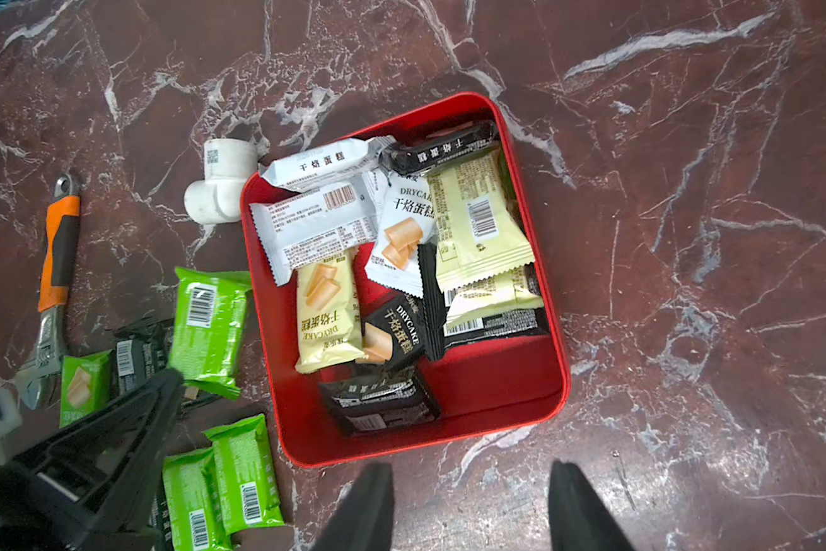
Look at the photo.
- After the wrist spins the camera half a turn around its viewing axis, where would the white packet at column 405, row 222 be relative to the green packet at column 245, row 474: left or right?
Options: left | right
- left
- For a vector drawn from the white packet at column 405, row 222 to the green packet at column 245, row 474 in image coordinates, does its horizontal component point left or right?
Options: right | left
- left
